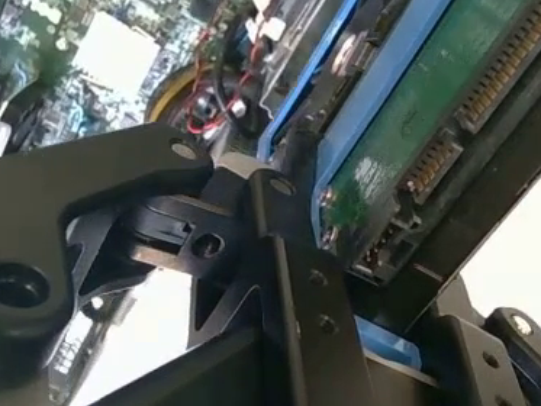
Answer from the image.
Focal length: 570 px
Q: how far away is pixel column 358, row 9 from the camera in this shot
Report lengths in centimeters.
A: Approx. 15.7 centimeters
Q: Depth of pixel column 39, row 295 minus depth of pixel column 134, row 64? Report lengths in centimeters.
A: Approx. -33.2 centimeters
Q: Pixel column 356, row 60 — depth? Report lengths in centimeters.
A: Approx. 13.9 centimeters
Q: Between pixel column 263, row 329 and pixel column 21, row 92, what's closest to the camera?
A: Pixel column 263, row 329
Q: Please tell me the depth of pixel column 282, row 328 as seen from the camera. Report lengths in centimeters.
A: Approx. 7.7 centimeters
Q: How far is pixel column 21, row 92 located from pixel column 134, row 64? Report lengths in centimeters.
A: Approx. 7.4 centimeters
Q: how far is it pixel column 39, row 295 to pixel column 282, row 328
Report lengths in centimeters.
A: Approx. 3.0 centimeters
